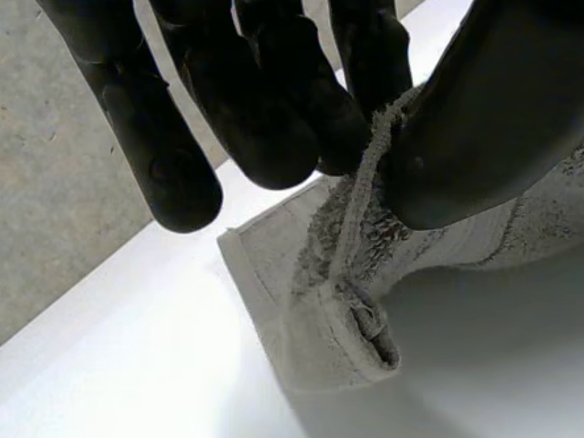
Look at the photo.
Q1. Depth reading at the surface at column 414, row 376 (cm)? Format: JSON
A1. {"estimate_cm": 23.7}

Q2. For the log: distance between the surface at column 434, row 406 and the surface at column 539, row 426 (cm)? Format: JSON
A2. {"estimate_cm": 4.7}

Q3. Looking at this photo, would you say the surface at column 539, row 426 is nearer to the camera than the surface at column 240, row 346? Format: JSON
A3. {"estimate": true}

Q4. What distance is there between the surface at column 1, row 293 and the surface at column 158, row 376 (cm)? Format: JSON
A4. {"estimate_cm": 34.9}

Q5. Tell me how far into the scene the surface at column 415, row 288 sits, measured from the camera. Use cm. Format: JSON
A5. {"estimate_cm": 28.4}

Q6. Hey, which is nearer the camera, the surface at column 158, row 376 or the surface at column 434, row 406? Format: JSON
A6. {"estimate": "surface at column 434, row 406"}

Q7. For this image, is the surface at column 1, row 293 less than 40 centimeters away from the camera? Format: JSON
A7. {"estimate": false}

